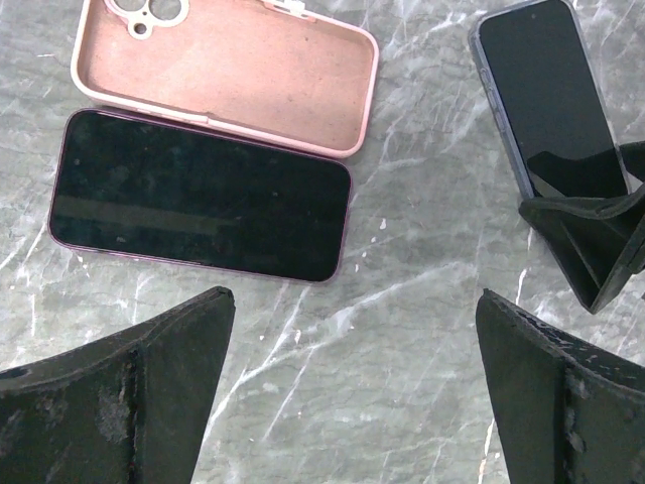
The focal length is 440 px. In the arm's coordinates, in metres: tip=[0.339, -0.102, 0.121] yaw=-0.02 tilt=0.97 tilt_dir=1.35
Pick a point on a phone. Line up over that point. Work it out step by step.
Phone: pixel (177, 194)
Spot straight below the gripper: (310, 284)
Error right in the picture ~ -0.071 m
Error up in the picture ~ 0.048 m
Picture right, in the arm's axes = (cos(yaw), sin(yaw)) = (cos(-0.02), sin(-0.02)) = (1.000, -0.020)
Picture up, in the arm's axes = (-sin(yaw), cos(yaw)) = (0.020, 1.000)
Move = error right * picture right + error up * picture up = -0.071 * (1.000, -0.020) + 0.048 * (0.020, 1.000) = (-0.070, 0.049) m
Target = tip + move = (0.339, -0.102) + (-0.070, 0.049) = (0.269, -0.053) m
Distance to move = sqrt((-0.070)**2 + 0.049**2) = 0.085 m
Already lined up (within 0.02 m)? 0.085 >= 0.02, so no
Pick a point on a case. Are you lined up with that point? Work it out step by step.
Case: pixel (251, 68)
Spot straight below the gripper: (310, 284)
Error right in the picture ~ -0.035 m
Error up in the picture ~ 0.120 m
Picture right, in the arm's axes = (cos(yaw), sin(yaw)) = (cos(-0.02), sin(-0.02)) = (1.000, -0.020)
Picture up, in the arm's axes = (-sin(yaw), cos(yaw)) = (0.020, 1.000)
Move = error right * picture right + error up * picture up = -0.035 * (1.000, -0.020) + 0.120 * (0.020, 1.000) = (-0.033, 0.121) m
Target = tip + move = (0.339, -0.102) + (-0.033, 0.121) = (0.306, 0.019) m
Distance to move = sqrt((-0.033)**2 + 0.121**2) = 0.125 m
Lined up (within 0.02 m)? 0.125 >= 0.02, so no
